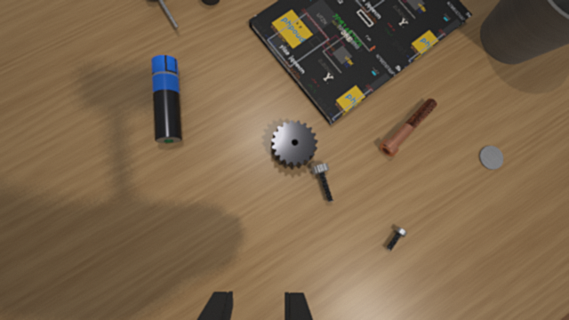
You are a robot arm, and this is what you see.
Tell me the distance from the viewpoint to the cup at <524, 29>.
26.1 cm

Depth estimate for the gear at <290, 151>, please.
25.6 cm

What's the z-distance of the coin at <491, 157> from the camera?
28.9 cm

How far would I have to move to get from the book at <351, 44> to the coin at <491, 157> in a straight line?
16.1 cm

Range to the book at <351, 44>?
29.0 cm

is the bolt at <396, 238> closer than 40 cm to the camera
Yes

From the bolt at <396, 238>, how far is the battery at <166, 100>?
21.7 cm

